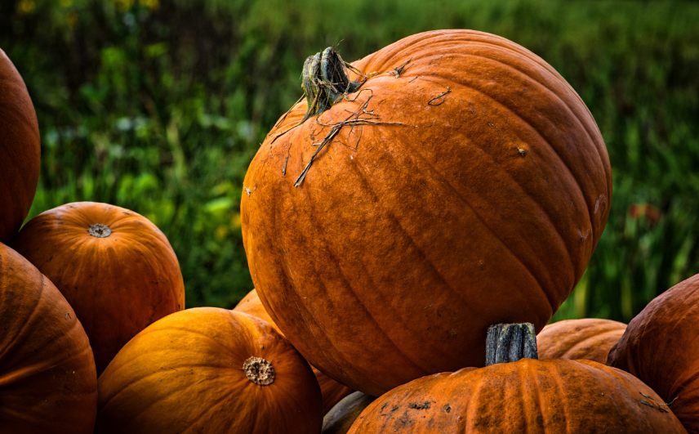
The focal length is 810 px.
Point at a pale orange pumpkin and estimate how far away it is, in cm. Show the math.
Pixel: (105, 269)
Endpoints: (42, 213), (159, 318)
Apparent size = √((159 - 42)² + (318 - 213)²) = 157 px
True size ≈ 16.0 cm
Depth = focal length × true size / apparent size = 810 × 16.0 / 157 = 82.5 cm
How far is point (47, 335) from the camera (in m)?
0.659
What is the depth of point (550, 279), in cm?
74.8
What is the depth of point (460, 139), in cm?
72.6
